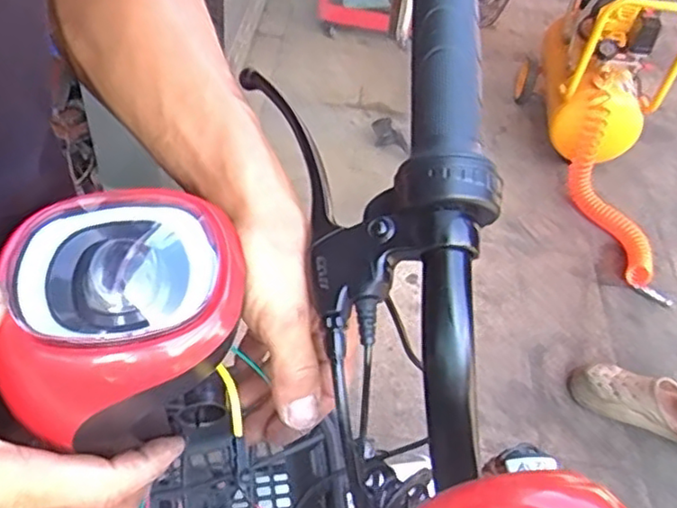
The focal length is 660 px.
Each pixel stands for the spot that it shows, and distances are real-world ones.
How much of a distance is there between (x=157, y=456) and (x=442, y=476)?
0.437ft

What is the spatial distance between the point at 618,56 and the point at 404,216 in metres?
1.611

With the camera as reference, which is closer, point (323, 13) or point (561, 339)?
point (561, 339)

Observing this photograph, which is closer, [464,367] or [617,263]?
[464,367]

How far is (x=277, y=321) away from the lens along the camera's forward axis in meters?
0.296

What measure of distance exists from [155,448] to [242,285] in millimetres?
89

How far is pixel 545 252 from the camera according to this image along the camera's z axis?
1.709 meters

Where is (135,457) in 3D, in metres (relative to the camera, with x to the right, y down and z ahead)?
(-0.094, 0.094, 0.300)

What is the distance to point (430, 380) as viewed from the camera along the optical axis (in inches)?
11.72

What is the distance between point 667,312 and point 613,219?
27.9 cm

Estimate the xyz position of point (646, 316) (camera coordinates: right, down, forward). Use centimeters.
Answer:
(73.0, 14.8, 159.7)

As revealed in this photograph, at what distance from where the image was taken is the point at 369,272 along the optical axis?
0.968 feet

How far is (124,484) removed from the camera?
0.955ft

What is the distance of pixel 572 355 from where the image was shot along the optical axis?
147.4cm

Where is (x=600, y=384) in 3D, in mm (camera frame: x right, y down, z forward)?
(539, 268, 1379)

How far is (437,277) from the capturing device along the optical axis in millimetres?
295

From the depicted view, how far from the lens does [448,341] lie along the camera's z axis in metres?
0.292

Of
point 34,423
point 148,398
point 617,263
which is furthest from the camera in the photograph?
point 617,263

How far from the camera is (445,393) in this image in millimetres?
298

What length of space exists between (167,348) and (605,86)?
5.446 ft

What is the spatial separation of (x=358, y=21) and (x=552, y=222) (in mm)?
850

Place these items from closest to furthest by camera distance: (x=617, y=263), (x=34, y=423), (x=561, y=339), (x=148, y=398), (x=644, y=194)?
(x=34, y=423) → (x=148, y=398) → (x=561, y=339) → (x=617, y=263) → (x=644, y=194)
